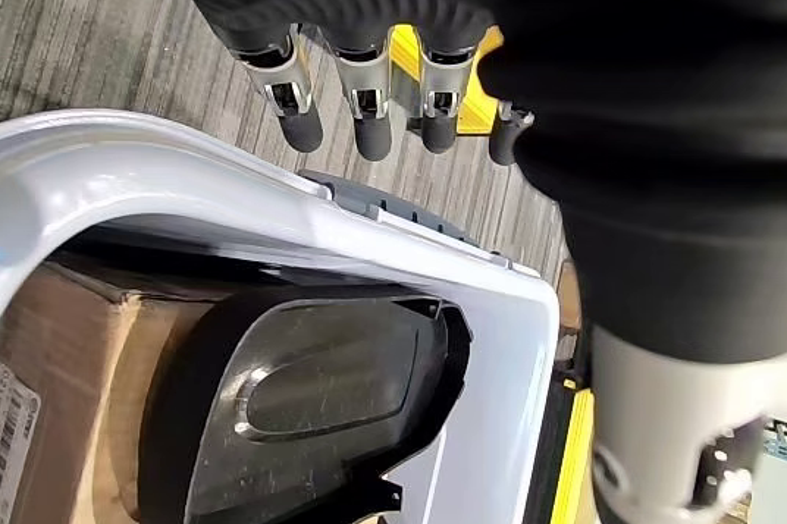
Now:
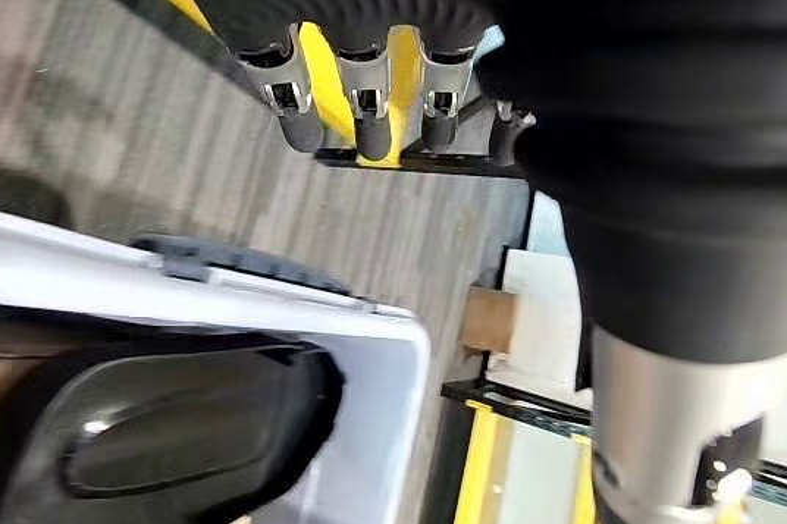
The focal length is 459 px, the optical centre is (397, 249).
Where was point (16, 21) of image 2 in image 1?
[141, 1]
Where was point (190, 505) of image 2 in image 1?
[341, 454]
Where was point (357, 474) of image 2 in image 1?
[489, 436]
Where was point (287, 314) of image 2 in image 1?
[441, 258]
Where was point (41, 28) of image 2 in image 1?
[163, 7]
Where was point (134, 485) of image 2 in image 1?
[294, 430]
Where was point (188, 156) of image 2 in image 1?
hidden
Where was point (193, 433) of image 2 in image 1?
[341, 383]
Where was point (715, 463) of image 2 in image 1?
on the gripper
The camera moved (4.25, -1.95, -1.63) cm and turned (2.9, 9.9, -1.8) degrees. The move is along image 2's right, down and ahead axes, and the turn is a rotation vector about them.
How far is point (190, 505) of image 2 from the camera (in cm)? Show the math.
In image 1: (341, 454)
Lens distortion: small
Corrected for the turn = (341, 454) rotated by (-2.9, -9.9, 1.8) degrees = (248, 488)
Disparity in x = 248 - 190 = 58 px
Pixels from centre = 248 - 397 = -149 px
Depth = (focal length * move right - pixels from centre * move ahead) / disparity = (459 * 4.25 - (-149) * (-1.63)) / 58 = (1950.75 - 242.87) / 58 = 1707.88 / 58 = 29.4 cm
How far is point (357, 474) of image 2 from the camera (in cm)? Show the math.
In image 1: (489, 436)
Lens distortion: small
Corrected for the turn = (489, 436) rotated by (-2.9, -9.9, 1.8) degrees = (403, 462)
Disparity in x = 403 - 357 = 46 px
Pixels from centre = 403 - 397 = 6 px
Depth = (focal length * move right - pixels from centre * move ahead) / disparity = (459 * 4.25 - 6 * (-1.63)) / 46 = (1950.75 - (-9.78)) / 46 = 1960.53 / 46 = 42.6 cm
